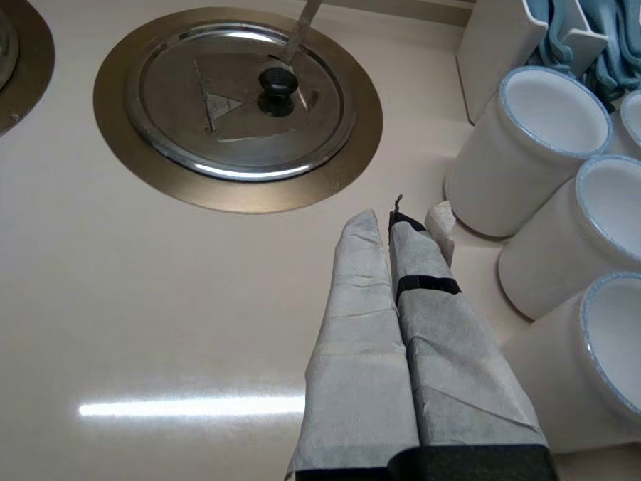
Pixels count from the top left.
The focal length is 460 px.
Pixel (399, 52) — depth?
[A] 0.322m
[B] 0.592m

B

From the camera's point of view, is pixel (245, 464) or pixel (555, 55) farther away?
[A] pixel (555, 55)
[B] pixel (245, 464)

A

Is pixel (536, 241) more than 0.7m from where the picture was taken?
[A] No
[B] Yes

A

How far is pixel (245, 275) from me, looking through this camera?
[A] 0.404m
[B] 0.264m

A

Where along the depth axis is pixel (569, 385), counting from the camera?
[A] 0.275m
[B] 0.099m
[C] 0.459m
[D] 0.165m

A

